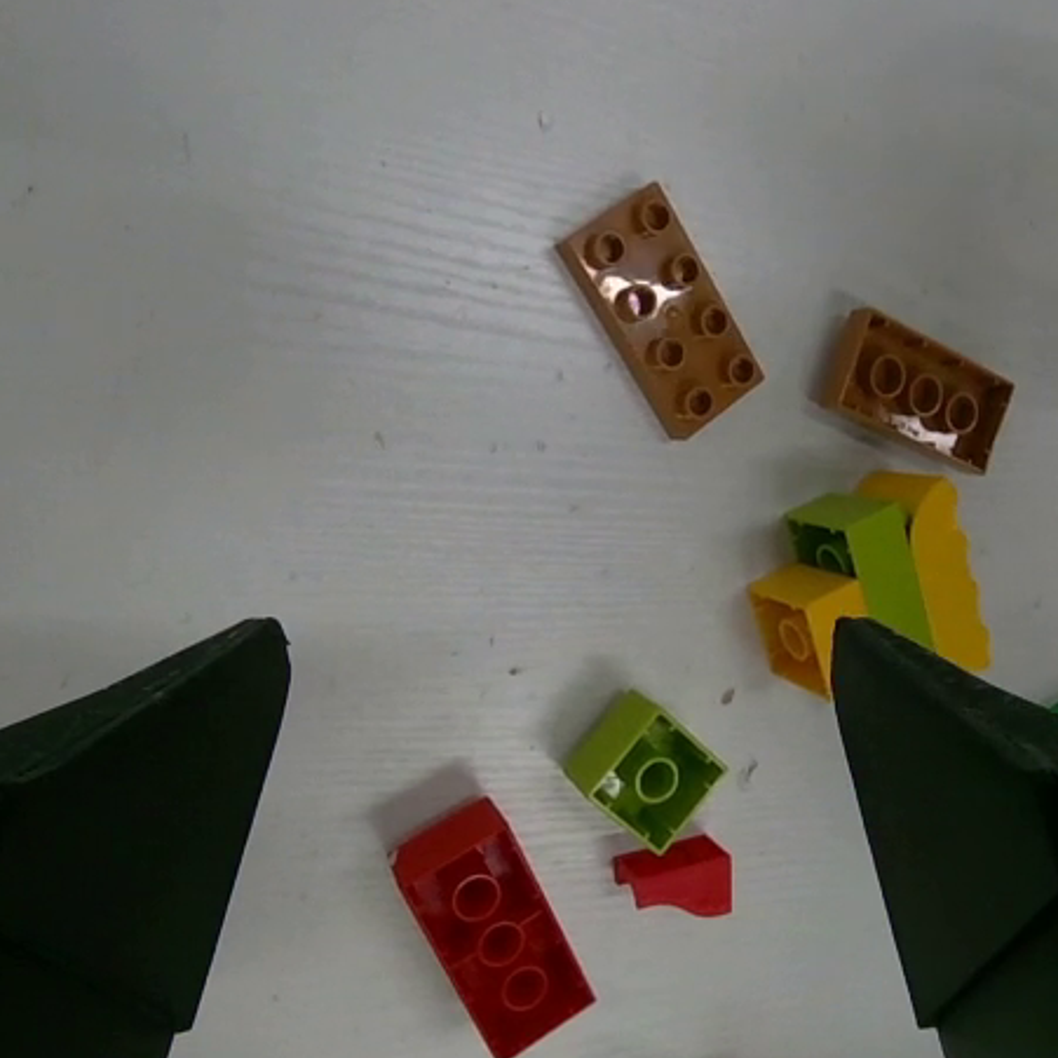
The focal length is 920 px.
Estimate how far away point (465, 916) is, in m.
0.24
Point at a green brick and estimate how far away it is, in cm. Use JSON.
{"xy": [646, 772], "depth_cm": 26.1}
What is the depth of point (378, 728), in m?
0.24
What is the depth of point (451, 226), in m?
0.23
